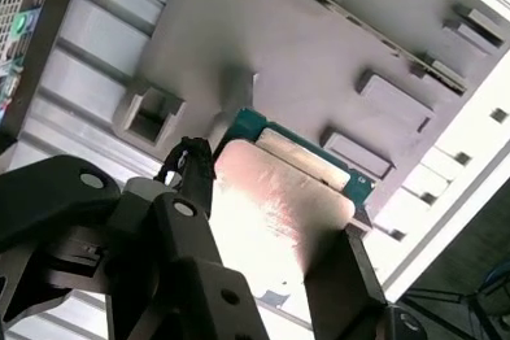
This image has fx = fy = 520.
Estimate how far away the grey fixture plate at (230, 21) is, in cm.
37.2
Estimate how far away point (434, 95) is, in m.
0.366
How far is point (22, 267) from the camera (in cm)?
9.6
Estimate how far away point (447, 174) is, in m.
0.406
